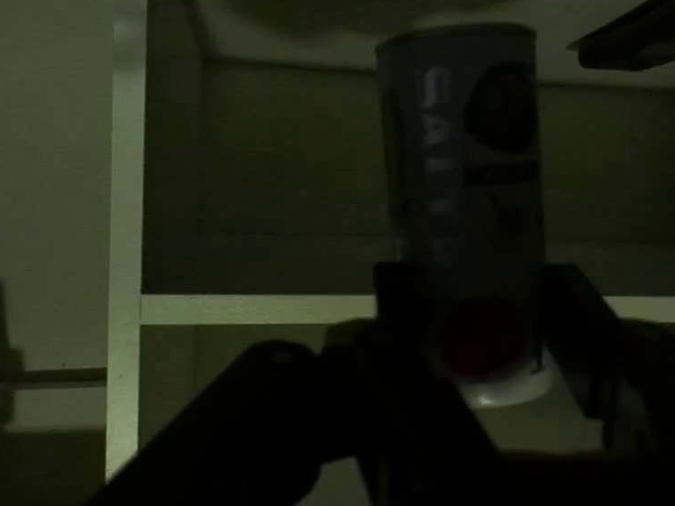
Prompt: Measured side to side, is the dark grey cylindrical can @ (454, 69) larger than 5 centimeters?
Response: no

Prompt: How long is the dark grey cylindrical can @ (454, 69) please, in cm? No need to be exact. Use a full sentence.
Response: Based on the photo, the length of the dark grey cylindrical can @ (454, 69) is estimated at 8 centimeters.

